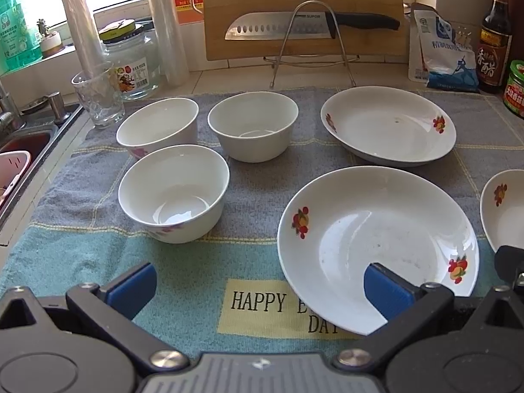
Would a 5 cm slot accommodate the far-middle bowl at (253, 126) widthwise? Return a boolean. false
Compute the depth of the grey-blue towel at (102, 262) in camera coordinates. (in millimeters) Maybe 296 mm.
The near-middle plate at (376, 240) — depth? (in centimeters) It's about 28.4 cm away.
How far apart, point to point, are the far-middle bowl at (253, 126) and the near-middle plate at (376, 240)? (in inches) Looks like 8.8 in.
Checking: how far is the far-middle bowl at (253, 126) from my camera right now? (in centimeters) Its depth is about 42.1 cm.
